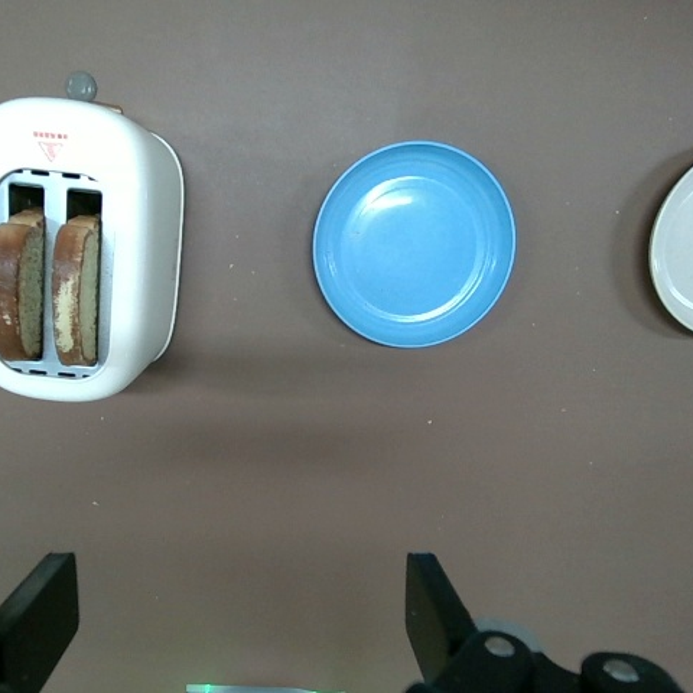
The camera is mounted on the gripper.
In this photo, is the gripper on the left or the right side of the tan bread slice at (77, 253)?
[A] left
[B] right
B
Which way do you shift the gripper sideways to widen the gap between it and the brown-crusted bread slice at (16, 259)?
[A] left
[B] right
B
